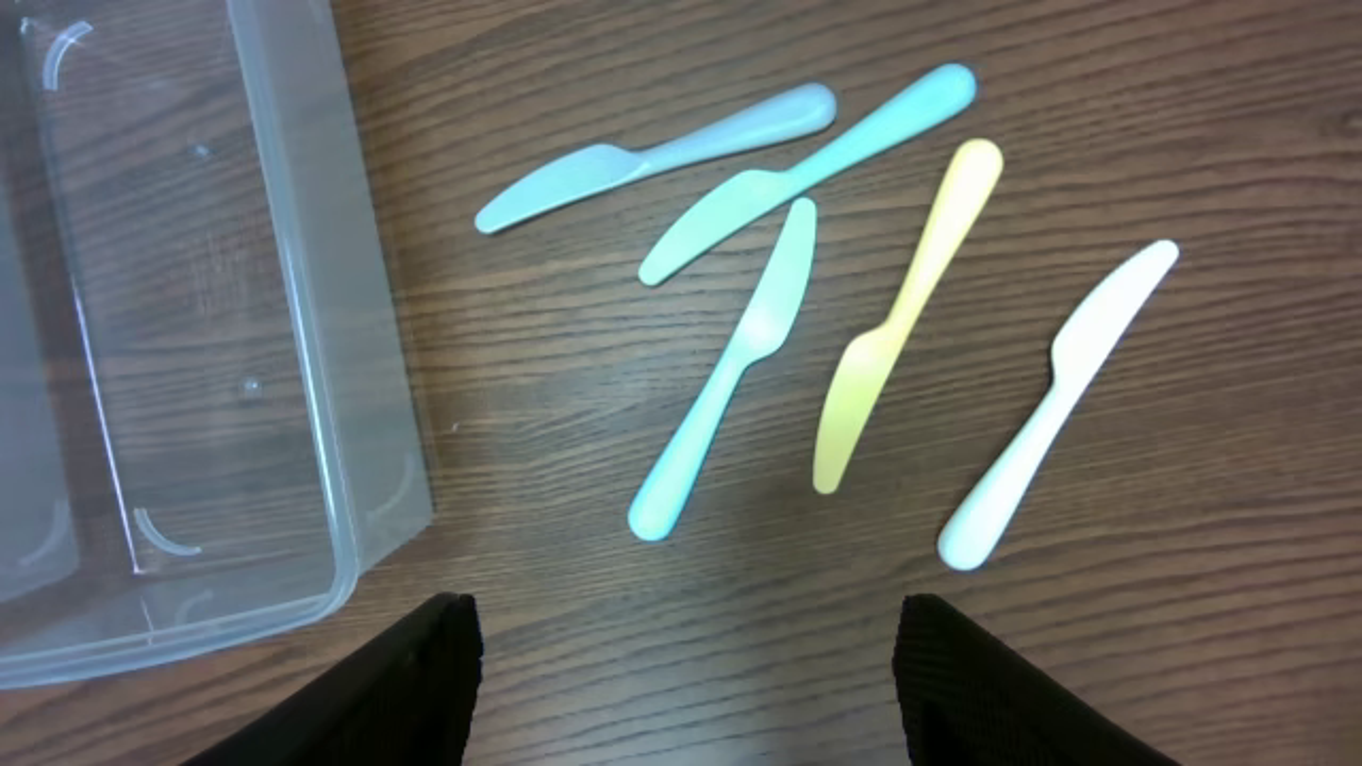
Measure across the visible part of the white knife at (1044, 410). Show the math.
Physical span ~ 16.7 cm
Edges: (947, 564), (1147, 248)
Span in the image = sqrt((1147 - 947)**2 + (564 - 248)**2) = 374 px
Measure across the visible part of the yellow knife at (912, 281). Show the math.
Physical span ~ 16.8 cm
Edges: (813, 473), (985, 141)
Span in the image = sqrt((985 - 813)**2 + (473 - 141)**2) = 374 px
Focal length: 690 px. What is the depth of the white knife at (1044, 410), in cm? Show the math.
Distance = focal length * physical span / span in the image = 690 * 16.7 / 374 = 30.8 cm
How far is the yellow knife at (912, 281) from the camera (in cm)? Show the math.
Distance = focal length * physical span / span in the image = 690 * 16.8 / 374 = 31.0 cm
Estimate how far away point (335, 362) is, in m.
0.25
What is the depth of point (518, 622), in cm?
33.3
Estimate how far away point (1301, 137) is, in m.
0.30
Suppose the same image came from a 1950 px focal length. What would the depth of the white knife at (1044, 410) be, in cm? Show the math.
Distance = focal length * physical span / span in the image = 1950 * 16.7 / 374 = 87.1 cm
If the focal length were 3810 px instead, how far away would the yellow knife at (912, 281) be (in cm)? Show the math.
Distance = focal length * physical span / span in the image = 3810 * 16.8 / 374 = 171.1 cm
